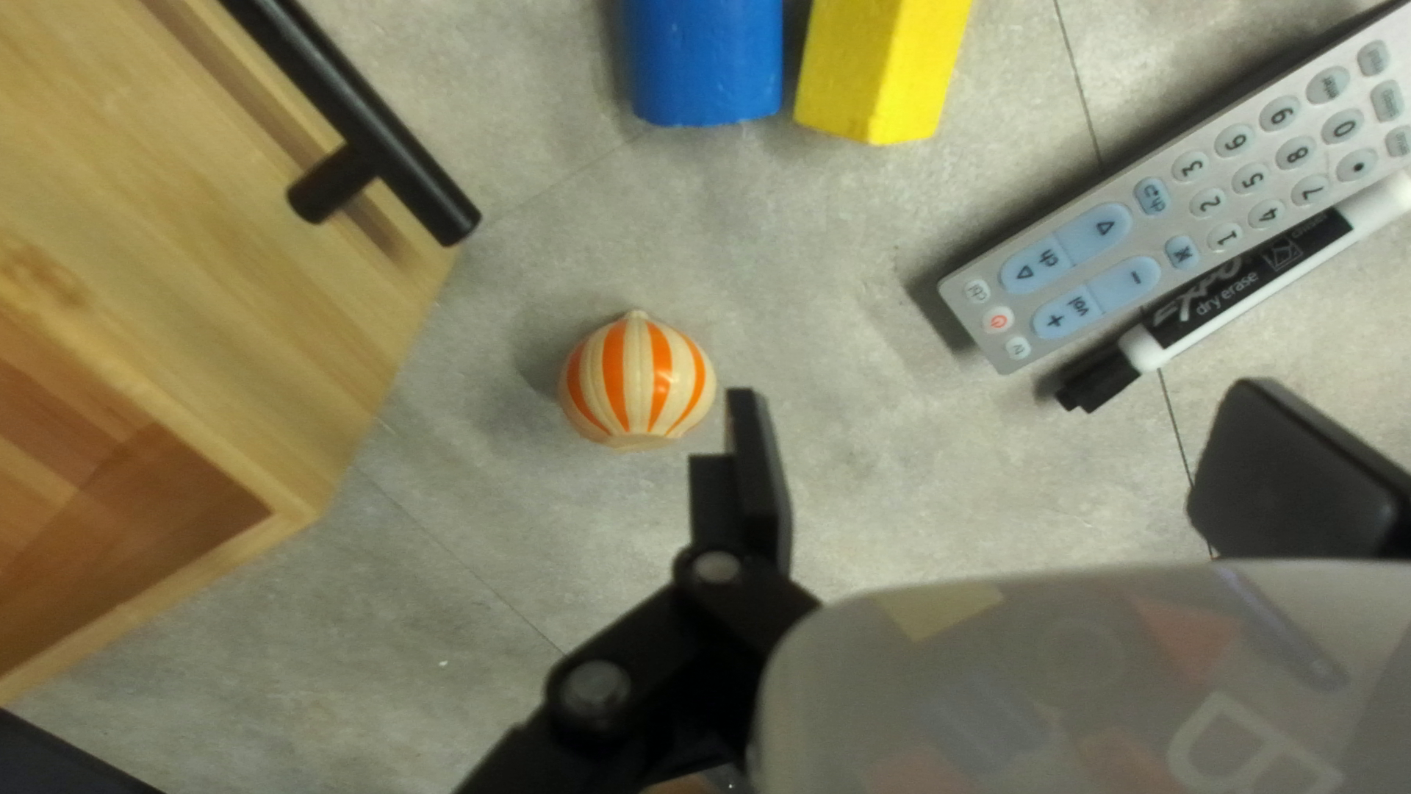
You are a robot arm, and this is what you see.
distant one of the black bar handle at pixel column 360, row 126, the striped orange-and-cream ball at pixel column 636, row 387: striped orange-and-cream ball
the striped orange-and-cream ball at pixel column 636, row 387 aperture needed (cm): 4.9
